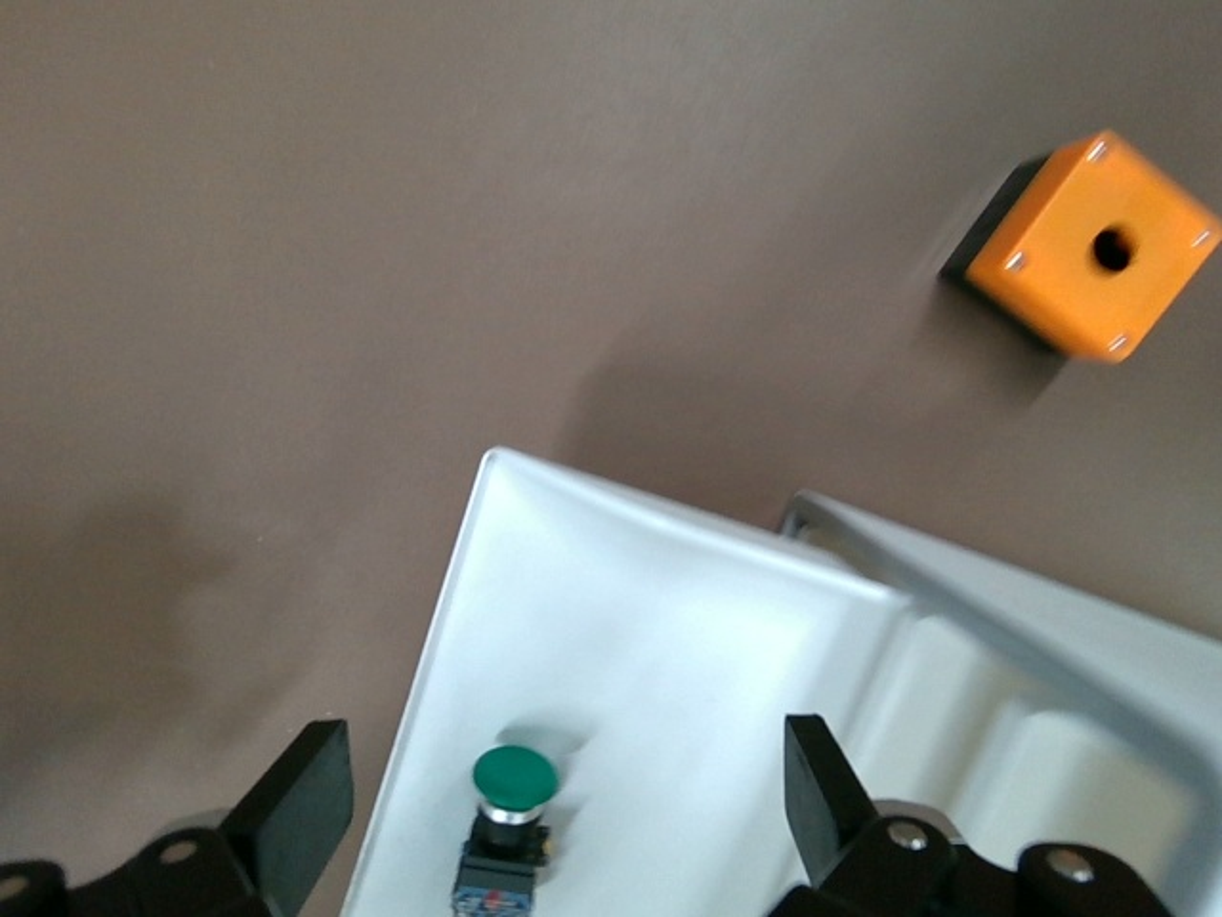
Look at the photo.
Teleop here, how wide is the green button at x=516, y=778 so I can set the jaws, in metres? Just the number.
0.035

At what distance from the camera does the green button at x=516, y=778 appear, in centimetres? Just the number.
31.7

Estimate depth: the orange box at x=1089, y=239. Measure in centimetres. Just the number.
33.0

